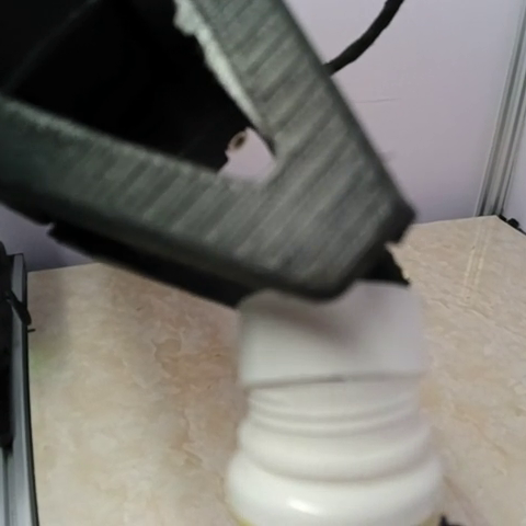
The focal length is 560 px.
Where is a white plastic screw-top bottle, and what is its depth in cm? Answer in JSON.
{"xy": [334, 437], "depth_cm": 6.8}
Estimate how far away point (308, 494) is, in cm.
6.7
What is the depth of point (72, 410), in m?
0.436
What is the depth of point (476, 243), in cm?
80.4
